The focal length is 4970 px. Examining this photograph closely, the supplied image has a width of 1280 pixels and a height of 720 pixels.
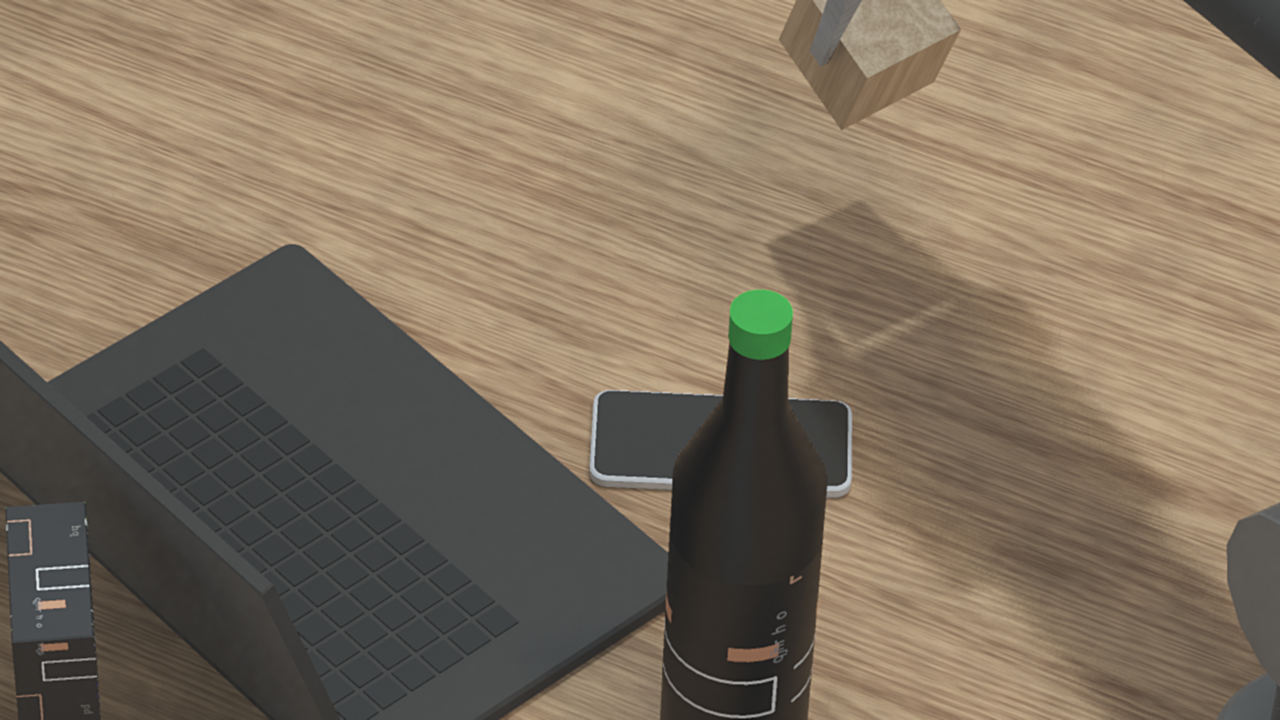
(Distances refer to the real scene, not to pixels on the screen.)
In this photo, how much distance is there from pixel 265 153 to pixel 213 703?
1.363ft

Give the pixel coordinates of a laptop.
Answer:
[329,505]

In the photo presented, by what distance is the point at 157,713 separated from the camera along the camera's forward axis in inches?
100.56

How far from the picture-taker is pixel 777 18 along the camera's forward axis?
2.948m

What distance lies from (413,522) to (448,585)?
49 mm

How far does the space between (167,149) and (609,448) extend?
0.348 m

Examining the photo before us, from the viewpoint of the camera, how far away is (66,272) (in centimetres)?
277.9

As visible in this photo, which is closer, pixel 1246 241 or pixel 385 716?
pixel 385 716

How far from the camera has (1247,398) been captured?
273.8 cm

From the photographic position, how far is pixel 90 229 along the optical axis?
9.199 ft

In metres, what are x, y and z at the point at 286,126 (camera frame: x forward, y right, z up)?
(2.869, -0.204, 0.135)

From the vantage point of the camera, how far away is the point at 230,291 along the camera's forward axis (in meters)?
2.755

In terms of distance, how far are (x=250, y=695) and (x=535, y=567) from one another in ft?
0.561

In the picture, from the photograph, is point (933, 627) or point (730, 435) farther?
point (933, 627)

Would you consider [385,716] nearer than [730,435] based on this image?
No

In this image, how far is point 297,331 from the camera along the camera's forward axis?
2735mm

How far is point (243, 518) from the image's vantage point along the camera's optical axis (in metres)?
2.635

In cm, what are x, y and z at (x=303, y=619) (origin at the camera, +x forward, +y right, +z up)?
(258.7, -17.5, -13.5)
